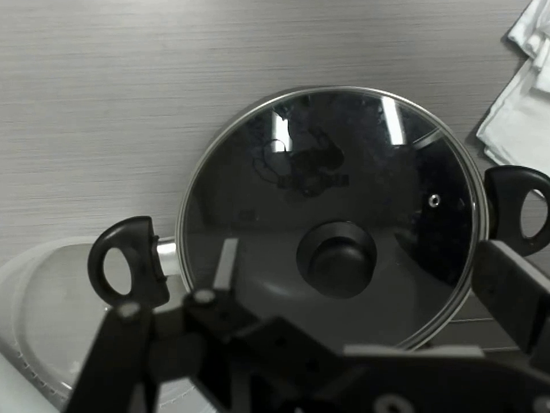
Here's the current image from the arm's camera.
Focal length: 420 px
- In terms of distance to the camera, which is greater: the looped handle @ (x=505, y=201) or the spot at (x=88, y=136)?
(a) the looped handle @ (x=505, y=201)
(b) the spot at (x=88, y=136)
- b
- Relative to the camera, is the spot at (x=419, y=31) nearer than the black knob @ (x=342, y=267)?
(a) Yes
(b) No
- b
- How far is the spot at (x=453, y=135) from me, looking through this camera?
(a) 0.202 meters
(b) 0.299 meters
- b
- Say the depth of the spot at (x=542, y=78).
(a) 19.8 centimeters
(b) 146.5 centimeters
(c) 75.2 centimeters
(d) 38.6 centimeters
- d
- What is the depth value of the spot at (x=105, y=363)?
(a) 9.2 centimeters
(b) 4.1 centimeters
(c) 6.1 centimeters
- a
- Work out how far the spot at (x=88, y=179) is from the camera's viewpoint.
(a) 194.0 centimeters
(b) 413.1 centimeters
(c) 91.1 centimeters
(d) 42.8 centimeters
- d
